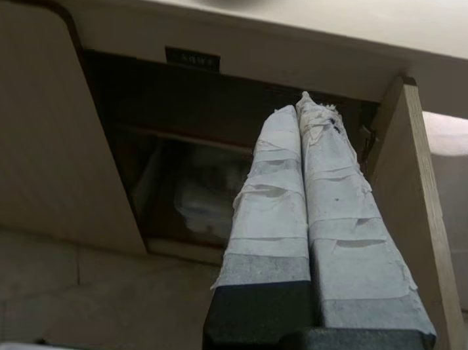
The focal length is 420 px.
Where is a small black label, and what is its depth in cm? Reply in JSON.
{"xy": [182, 57], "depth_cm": 52.5}
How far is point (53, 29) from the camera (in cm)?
49.1
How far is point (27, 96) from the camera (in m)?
0.612
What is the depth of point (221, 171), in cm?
106.7
